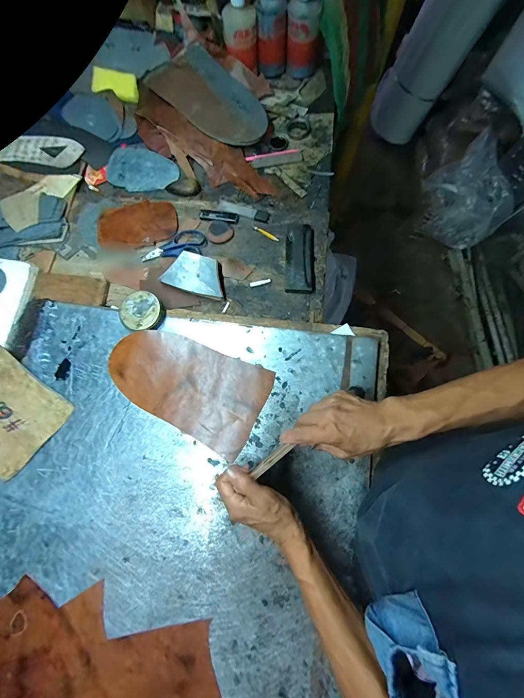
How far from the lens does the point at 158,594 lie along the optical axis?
1.482 feet

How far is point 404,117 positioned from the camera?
1.58 meters

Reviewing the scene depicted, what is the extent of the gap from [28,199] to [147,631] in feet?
2.75

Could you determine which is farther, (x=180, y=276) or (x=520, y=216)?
(x=520, y=216)

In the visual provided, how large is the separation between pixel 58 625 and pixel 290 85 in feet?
3.85

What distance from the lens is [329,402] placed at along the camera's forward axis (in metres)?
0.40

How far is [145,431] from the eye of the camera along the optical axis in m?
0.52

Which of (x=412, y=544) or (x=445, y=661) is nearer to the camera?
(x=445, y=661)

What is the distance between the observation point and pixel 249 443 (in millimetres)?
501

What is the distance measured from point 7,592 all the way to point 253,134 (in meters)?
0.96

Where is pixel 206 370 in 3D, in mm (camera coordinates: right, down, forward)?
(-99, 38, 540)

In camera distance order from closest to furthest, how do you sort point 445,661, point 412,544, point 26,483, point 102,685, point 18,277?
point 445,661, point 412,544, point 102,685, point 26,483, point 18,277

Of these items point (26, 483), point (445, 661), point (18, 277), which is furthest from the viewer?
point (18, 277)

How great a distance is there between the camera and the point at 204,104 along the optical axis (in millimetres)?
685

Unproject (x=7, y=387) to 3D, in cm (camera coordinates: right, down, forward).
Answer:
(-44.5, 6.8, 53.4)

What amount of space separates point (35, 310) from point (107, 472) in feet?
1.12

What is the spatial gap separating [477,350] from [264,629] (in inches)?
56.33

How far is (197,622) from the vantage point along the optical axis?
1.442ft

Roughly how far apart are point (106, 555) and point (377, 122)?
2.14 meters

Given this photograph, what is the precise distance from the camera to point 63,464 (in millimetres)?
508

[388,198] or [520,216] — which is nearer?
[520,216]

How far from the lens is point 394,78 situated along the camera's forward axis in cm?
149.8

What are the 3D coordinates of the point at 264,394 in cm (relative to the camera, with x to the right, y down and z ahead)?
(0.5, 7.7, 52.2)
